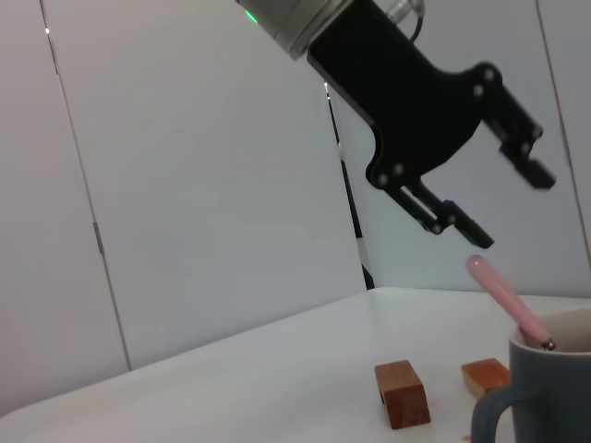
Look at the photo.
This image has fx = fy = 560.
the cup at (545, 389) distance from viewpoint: 10 in
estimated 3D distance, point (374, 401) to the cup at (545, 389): 9 in
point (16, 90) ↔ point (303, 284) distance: 20 in
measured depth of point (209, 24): 35 in
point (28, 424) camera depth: 25 in
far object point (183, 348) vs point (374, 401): point (183, 348)
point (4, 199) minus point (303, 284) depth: -7 in
